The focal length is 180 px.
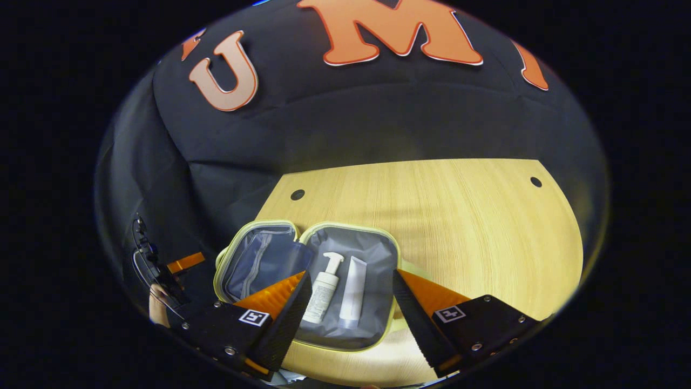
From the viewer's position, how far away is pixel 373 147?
0.519 meters

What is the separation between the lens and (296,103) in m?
0.373

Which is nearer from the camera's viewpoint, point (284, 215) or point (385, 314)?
point (385, 314)

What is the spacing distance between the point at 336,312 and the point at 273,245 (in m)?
0.248

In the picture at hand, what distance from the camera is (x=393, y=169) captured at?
581 millimetres

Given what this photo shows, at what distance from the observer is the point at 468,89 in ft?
0.875

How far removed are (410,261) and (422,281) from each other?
264mm

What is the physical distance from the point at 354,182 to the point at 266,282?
1.448 feet

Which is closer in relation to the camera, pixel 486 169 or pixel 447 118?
pixel 447 118

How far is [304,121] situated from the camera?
17.09 inches

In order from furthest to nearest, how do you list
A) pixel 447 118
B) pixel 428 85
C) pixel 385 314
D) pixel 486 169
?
pixel 486 169, pixel 447 118, pixel 428 85, pixel 385 314

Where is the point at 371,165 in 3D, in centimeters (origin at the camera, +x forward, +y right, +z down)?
(63.2, 9.5, -14.6)

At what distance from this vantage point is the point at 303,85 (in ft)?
1.057

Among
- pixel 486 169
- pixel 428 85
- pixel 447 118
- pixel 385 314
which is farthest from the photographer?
pixel 486 169

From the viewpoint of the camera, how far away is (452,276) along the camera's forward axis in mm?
291

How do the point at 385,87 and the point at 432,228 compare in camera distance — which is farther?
the point at 432,228

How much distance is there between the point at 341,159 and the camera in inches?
22.71

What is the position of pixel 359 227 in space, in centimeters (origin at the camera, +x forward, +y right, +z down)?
(35.8, 2.8, 6.7)

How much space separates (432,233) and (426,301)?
13.34 inches

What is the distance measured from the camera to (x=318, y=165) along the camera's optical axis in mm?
610

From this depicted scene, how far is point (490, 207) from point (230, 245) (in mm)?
751

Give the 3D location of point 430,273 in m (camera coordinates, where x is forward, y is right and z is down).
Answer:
(0.315, 0.183, 0.183)

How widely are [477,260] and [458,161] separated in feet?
1.311
